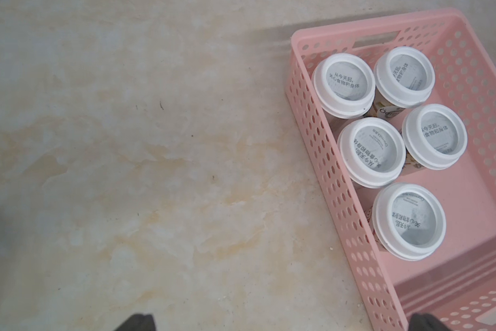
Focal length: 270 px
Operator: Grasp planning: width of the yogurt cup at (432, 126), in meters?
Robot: Roughly 0.070 m.
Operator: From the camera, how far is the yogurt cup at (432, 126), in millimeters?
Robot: Roughly 298 mm.
